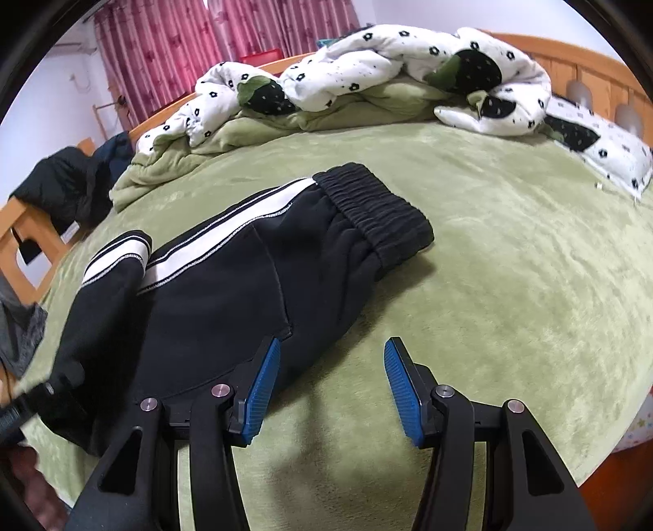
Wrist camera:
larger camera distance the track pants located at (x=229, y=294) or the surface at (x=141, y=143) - the surface at (x=141, y=143)
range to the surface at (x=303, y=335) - 7 inches
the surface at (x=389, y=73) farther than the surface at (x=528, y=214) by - 9 inches
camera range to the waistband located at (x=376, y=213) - 7 inches
